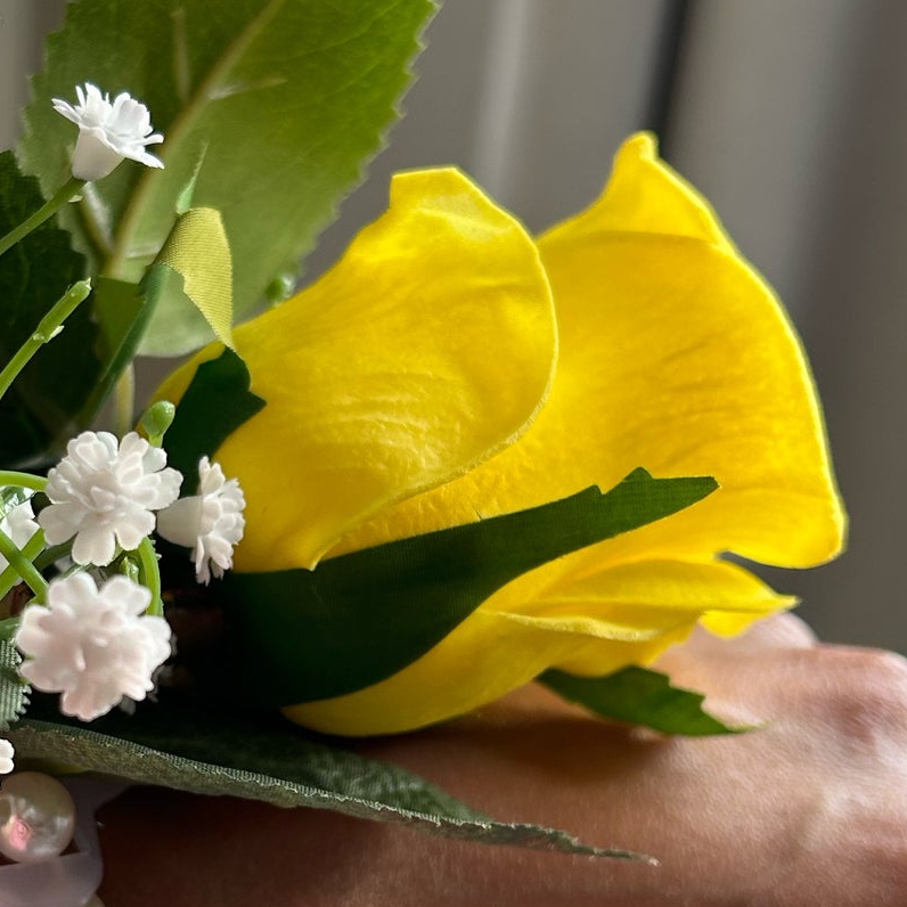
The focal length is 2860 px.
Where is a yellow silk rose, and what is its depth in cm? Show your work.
Location: (531, 424)
Edge pixels: (222, 449), (815, 410)
Apparent size = sqrt((815 - 222)^2 + (449 - 410)^2) = 594 px
Actual size: about 7.1 cm
Distance = focal length * actual size / apparent size = 2860 * 7.1 / 594 = 34.2 cm
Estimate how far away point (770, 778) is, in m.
0.390
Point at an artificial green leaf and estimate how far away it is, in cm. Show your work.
Location: (263, 767)
Edge pixels: (23, 719), (640, 857)
Apparent size = sqrt((640 - 23)^2 + (857 - 719)^2) = 632 px
Actual size: about 7.3 cm
Distance = focal length * actual size / apparent size = 2860 * 7.3 / 632 = 33.0 cm
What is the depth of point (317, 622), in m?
0.335
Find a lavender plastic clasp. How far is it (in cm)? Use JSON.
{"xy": [3, 876], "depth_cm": 33.6}
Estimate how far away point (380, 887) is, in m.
0.366
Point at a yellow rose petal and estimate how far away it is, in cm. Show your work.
Location: (660, 387)
Edge pixels: (621, 152), (703, 554)
Apparent size = sqrt((703 - 621)^2 + (554 - 152)^2) = 410 px
Actual size: about 5.0 cm
Distance = focal length * actual size / apparent size = 2860 * 5.0 / 410 = 34.9 cm
